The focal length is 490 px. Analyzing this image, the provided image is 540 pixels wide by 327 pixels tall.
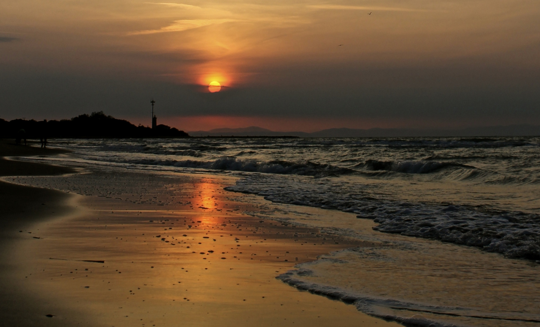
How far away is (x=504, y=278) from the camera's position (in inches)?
212

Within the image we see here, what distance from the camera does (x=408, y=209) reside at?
32.5 ft

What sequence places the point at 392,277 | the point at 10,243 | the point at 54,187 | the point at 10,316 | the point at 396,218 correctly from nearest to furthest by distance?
the point at 10,316 < the point at 392,277 < the point at 10,243 < the point at 396,218 < the point at 54,187

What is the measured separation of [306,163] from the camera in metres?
23.9

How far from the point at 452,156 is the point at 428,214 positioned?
2056cm

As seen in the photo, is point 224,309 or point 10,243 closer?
point 224,309

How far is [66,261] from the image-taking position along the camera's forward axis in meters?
5.47

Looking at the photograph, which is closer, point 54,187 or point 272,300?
point 272,300

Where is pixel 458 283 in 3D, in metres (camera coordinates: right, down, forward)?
(1.95, 1.25, 5.09)

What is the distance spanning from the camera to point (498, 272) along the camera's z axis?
18.6ft

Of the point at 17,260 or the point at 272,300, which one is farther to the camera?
the point at 17,260

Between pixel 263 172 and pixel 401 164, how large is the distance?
21.1ft

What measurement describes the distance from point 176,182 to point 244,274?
10949 mm

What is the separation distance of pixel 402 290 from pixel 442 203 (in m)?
6.66

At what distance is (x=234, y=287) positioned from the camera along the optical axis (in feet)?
15.6

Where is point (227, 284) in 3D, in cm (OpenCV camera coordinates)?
(-42, 119, 484)

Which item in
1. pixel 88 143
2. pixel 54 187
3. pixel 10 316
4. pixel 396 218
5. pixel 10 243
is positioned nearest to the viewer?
pixel 10 316

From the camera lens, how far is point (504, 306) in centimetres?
441

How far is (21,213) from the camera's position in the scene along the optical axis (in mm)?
8617

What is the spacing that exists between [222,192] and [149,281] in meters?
8.69

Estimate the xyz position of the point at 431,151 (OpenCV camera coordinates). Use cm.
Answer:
(1151, -85, 3510)

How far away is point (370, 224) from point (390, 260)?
2.80m

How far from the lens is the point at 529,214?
9.15 m
